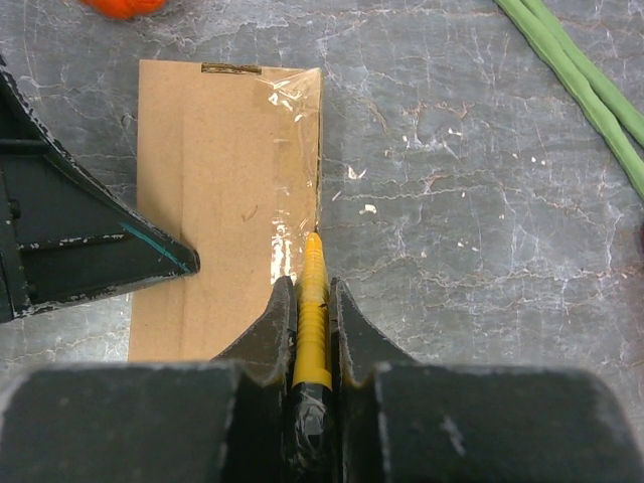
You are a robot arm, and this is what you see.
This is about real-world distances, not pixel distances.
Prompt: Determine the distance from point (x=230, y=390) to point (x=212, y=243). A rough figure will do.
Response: about 16 centimeters

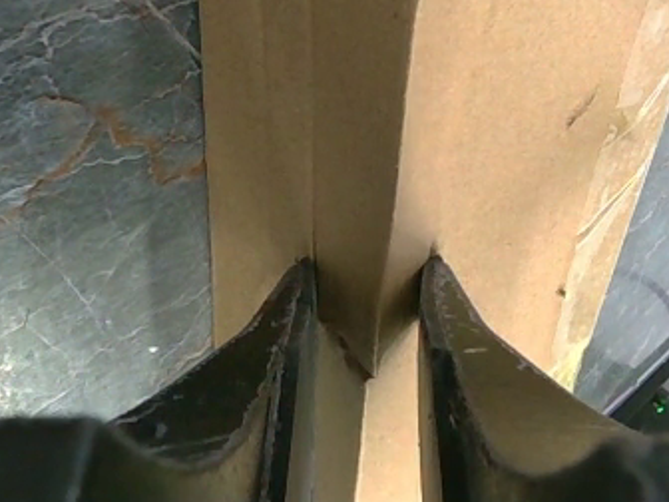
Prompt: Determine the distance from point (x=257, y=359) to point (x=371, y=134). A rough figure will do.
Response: about 4 centimeters

